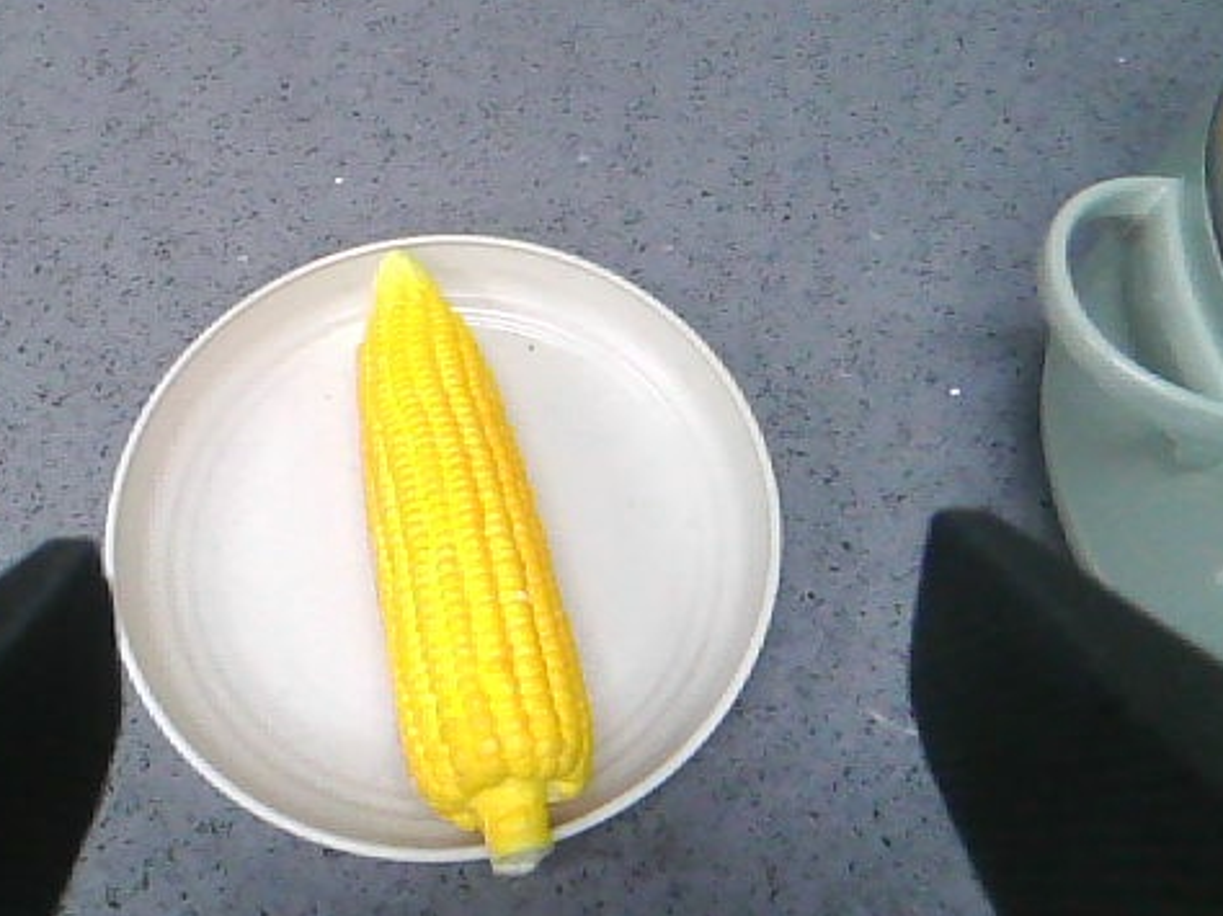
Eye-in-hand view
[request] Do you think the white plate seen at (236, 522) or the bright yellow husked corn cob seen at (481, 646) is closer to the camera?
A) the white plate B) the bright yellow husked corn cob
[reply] B
